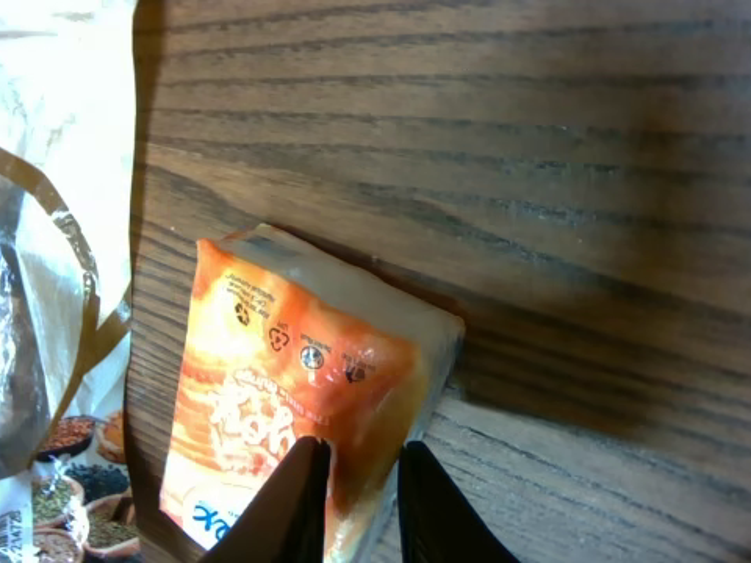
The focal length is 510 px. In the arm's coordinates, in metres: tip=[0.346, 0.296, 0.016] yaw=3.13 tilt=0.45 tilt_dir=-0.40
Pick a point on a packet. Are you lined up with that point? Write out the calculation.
Packet: pixel (319, 352)
Spot straight below the gripper: (365, 465)
Offset right in the picture: about -0.009 m
Offset up in the picture: about 0.021 m
Picture right, in the arm's axes = (cos(yaw), sin(yaw)) = (cos(3.13), sin(3.13)) = (-1.000, 0.012)
Picture up, in the arm's axes = (-sin(yaw), cos(yaw)) = (-0.012, -1.000)
Move = offset right * picture right + offset up * picture up = -0.009 * (-1.000, 0.012) + 0.021 * (-0.012, -1.000) = (0.009, -0.021) m
Goal = tip + move = (0.346, 0.296) + (0.009, -0.021) = (0.355, 0.275) m
Distance to move = sqrt(0.009^2 + (-0.021)^2) = 0.023 m
Lined up (within 0.02 m)? 0.023 >= 0.02, so no
